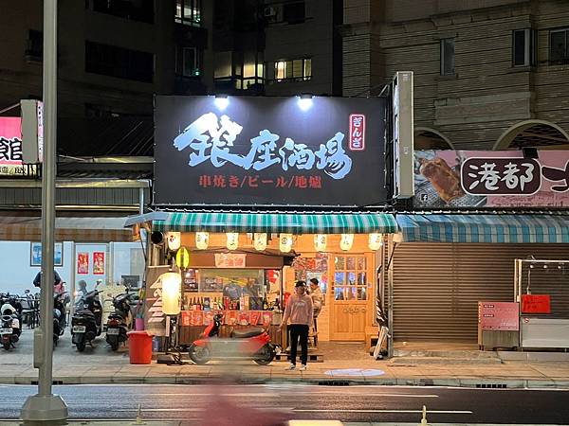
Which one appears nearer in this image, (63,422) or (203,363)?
(63,422)

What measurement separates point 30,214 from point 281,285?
8294 millimetres

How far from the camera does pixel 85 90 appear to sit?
4056 cm

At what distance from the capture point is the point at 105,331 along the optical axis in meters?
24.7

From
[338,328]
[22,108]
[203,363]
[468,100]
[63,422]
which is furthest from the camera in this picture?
[468,100]

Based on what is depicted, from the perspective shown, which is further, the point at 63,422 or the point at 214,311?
the point at 214,311

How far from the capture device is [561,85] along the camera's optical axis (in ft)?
93.8

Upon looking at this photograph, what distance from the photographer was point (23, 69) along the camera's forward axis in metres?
36.1

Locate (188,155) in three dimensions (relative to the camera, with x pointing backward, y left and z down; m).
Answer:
(-22.09, 2.36, -1.41)

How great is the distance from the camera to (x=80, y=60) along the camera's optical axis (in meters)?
40.4

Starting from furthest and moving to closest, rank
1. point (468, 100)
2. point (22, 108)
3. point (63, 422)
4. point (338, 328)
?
1. point (468, 100)
2. point (338, 328)
3. point (22, 108)
4. point (63, 422)

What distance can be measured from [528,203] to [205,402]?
1606cm

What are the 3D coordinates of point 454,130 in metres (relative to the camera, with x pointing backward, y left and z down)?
(-30.02, -5.68, -2.77)

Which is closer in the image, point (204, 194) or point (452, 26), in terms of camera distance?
point (204, 194)

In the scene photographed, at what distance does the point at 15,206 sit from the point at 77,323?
483 centimetres

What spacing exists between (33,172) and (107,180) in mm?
2284

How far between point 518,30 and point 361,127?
9962 millimetres

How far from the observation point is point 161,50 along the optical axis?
150ft

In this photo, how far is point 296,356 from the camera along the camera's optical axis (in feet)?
68.8

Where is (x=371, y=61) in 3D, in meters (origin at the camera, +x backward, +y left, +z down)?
(-31.39, -3.03, -5.31)

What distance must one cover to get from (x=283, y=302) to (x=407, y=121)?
210 inches

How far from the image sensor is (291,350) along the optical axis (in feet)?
66.4

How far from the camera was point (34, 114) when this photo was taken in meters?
14.7
